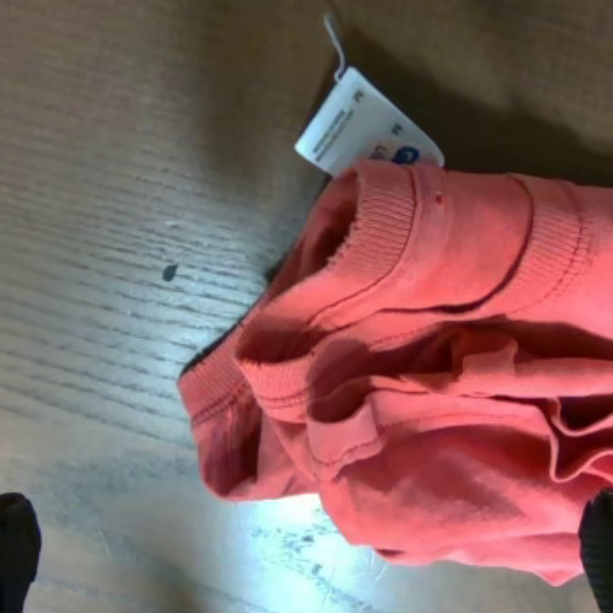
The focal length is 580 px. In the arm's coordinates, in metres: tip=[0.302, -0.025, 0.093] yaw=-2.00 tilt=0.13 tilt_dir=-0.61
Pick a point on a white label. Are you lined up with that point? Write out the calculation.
White label: at (360, 128)
Where the gripper would land: (303, 368)
Gap right in the image ≈ 0.017 m
Gap up in the image ≈ 0.062 m
Image right, in the arm's axes = (cos(yaw), sin(yaw)) = (cos(-2.00), sin(-2.00)) = (-0.416, -0.909)
Image up, in the arm's axes = (-sin(yaw), cos(yaw)) = (0.909, -0.416)
Move = gap right × image right + gap up × image up = 0.017 × (-0.416, -0.909) + 0.062 × (0.909, -0.416) = (0.049, -0.041) m
Goal = tip + move = (0.302, -0.025) + (0.049, -0.041) = (0.351, -0.066) m
Length of the move = √(0.049² + (-0.041)²) = 0.064 m
Lined up (within 0.02 m)? 0.064 ≥ 0.02, so no
